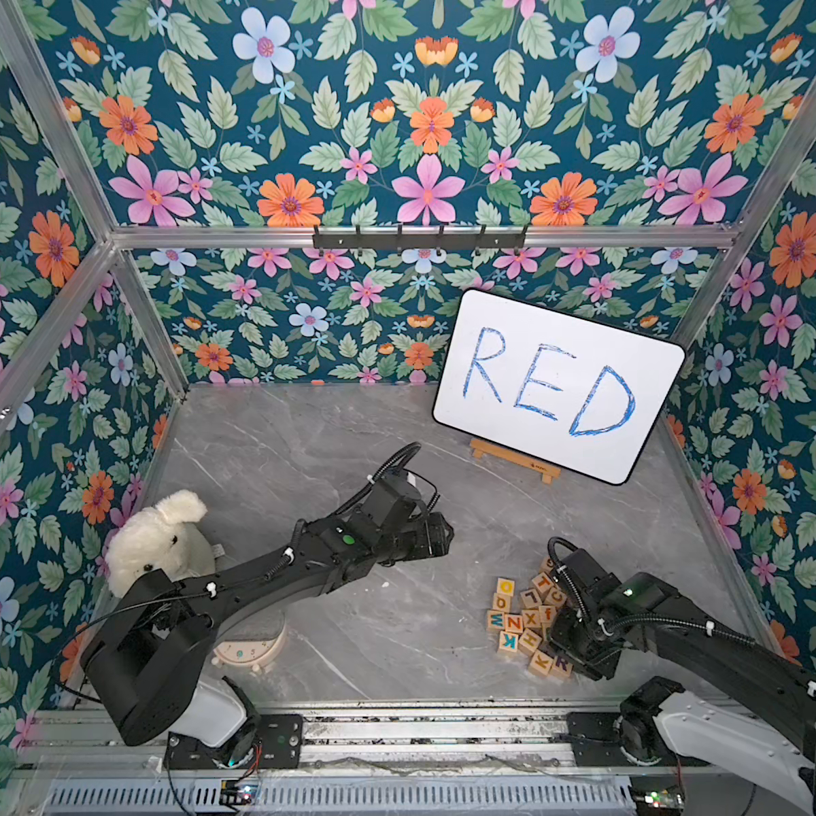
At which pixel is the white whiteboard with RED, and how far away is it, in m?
(591, 413), 0.951 m
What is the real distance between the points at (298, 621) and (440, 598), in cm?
25.5
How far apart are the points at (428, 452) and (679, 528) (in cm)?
52.7
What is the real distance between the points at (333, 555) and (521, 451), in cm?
57.2
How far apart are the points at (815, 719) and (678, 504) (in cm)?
63.8
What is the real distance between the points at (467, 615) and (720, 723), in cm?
39.1
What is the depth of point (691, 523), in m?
0.995
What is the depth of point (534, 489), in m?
1.040
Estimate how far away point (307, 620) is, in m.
0.877
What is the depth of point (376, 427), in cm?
115.1
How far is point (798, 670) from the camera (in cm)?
47.3
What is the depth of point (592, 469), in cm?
97.5
